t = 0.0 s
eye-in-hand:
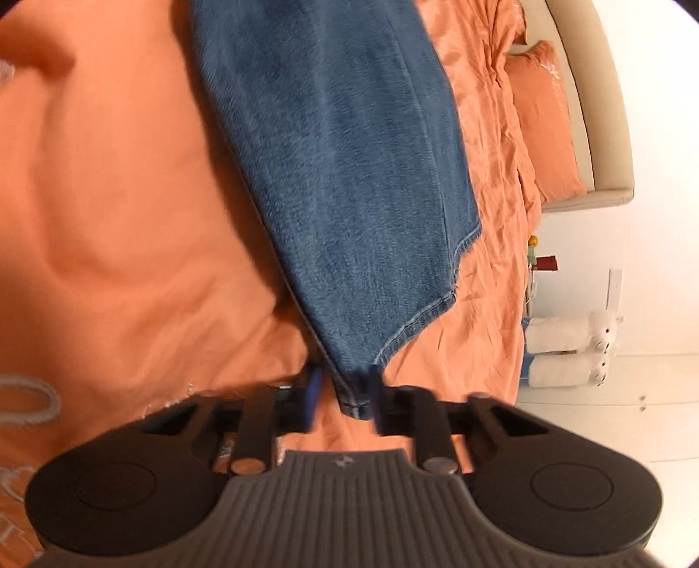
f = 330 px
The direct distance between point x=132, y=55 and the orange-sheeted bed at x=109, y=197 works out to 6 cm.
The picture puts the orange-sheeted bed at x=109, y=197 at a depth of 8 cm.
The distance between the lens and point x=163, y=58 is 8 cm.
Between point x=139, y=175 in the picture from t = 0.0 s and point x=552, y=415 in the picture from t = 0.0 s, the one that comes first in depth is point x=139, y=175 in the picture from t = 0.0 s.
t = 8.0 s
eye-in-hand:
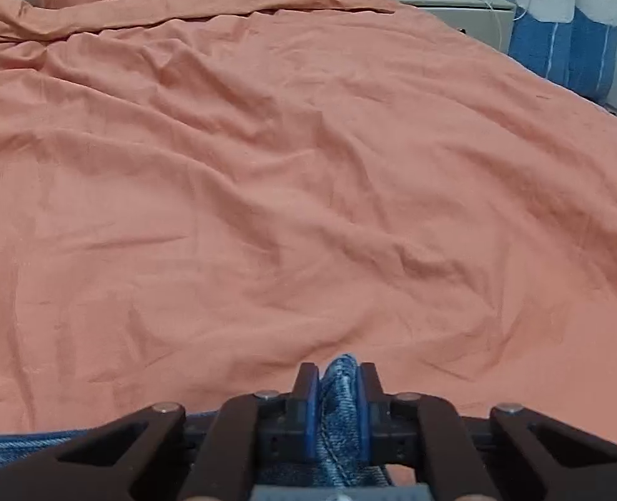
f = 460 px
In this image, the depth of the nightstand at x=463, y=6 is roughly 111 cm.
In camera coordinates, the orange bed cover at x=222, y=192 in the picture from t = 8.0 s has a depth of 30 cm.
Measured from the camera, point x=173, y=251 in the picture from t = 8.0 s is 27 cm away.
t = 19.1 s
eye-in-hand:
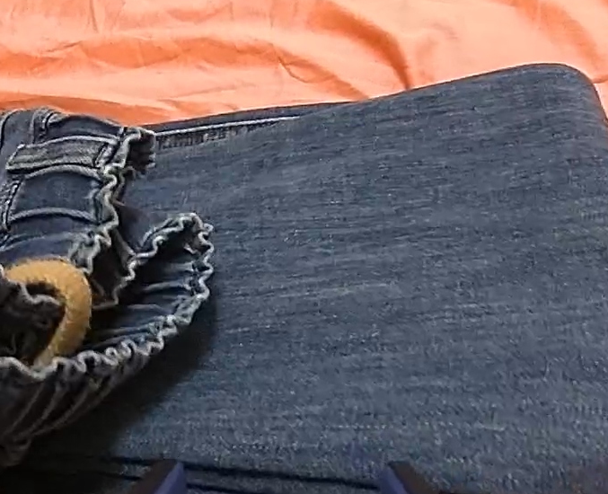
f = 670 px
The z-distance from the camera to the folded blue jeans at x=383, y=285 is 24 cm.
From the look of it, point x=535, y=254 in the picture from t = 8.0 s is 26 cm from the camera.
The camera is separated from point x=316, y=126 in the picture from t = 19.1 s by 31 cm.
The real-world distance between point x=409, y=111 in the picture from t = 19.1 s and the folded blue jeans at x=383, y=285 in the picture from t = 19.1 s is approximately 10 cm.
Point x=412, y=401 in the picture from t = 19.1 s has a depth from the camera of 20 cm.
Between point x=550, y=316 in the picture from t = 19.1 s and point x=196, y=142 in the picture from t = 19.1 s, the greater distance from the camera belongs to point x=196, y=142 in the picture from t = 19.1 s.
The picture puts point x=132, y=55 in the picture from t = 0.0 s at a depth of 7 cm.
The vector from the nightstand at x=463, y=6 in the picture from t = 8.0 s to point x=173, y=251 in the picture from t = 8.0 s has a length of 118 cm.
